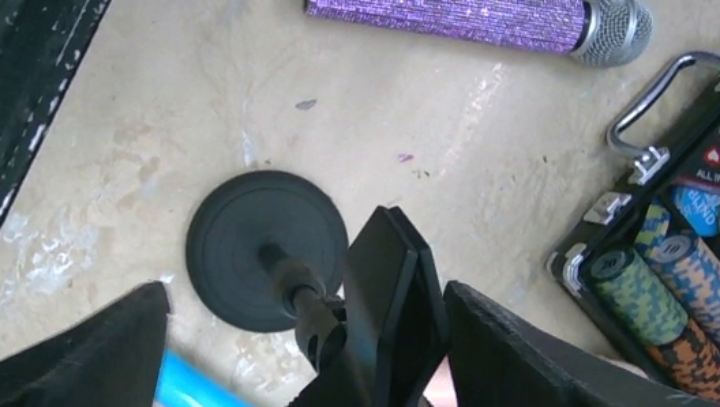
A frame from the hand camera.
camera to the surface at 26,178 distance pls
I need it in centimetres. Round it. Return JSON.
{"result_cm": 36}
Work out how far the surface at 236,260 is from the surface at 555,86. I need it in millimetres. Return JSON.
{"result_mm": 264}
